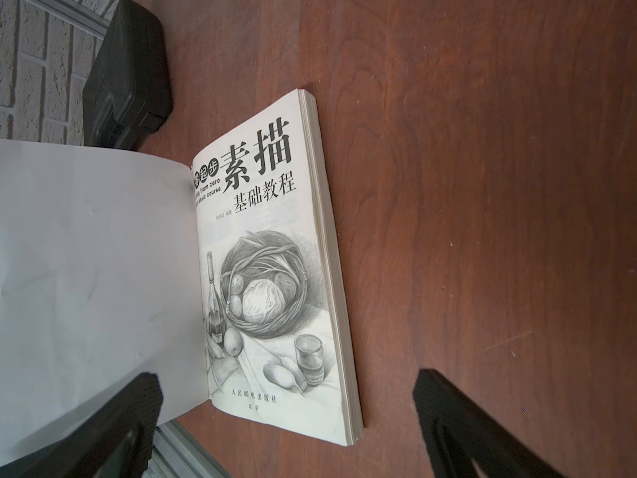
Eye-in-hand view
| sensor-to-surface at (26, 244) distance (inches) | 7.7 |
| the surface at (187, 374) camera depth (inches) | 10.9 |
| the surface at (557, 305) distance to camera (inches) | 6.0 |
